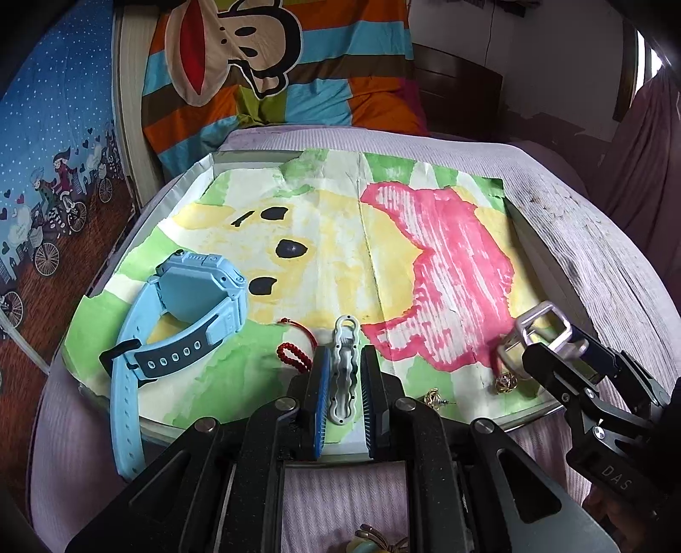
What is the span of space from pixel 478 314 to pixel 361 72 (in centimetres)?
122.6

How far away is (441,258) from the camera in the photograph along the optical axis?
20.9cm

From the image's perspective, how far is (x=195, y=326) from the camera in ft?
0.312

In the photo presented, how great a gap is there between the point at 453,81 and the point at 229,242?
5.279ft

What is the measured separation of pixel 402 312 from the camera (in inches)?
6.49

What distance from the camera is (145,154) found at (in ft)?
2.649

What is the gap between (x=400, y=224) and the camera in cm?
22.8

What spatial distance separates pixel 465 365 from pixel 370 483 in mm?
90

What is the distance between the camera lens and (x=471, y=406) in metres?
0.128

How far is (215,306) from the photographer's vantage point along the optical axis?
11.4cm

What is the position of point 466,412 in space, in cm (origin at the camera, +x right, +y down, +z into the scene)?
(7.1, 7.2, 12.5)

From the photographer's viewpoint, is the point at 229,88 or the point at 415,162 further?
the point at 229,88

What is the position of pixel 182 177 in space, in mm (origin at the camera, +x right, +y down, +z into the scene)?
(-138, -95, 181)

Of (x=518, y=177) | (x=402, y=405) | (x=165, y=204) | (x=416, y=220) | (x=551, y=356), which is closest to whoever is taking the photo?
(x=402, y=405)

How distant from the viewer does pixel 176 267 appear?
0.109 metres

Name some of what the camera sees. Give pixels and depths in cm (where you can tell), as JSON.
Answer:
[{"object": "light blue watch", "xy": [187, 315], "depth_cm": 12.1}, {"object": "red beaded cord", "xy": [294, 355]}, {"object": "white wavy hair clip", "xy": [344, 374], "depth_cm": 12.0}, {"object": "tray", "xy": [528, 238], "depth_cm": 23.1}, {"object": "gold earring", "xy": [434, 400]}]

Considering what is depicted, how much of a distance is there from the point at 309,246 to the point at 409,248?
0.269 feet
